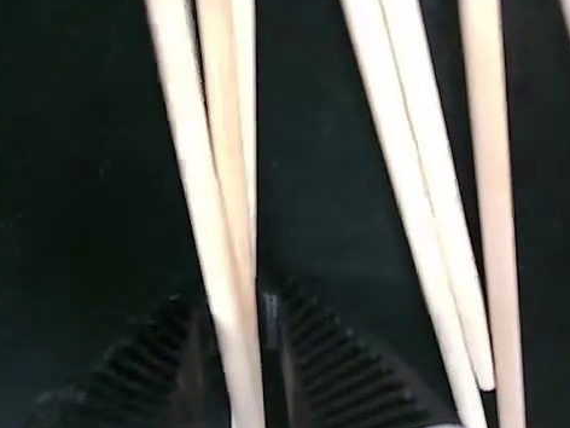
Does point [52, 42] fall at a range of less than 7 cm from the camera? Yes or no? Answer: no
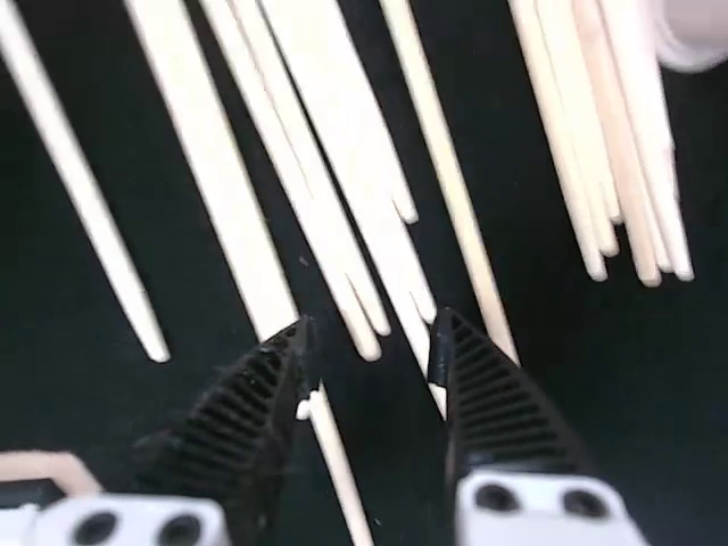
Does point [133, 143] fall at a range of less than 20 cm from the camera? Yes or no? Answer: yes
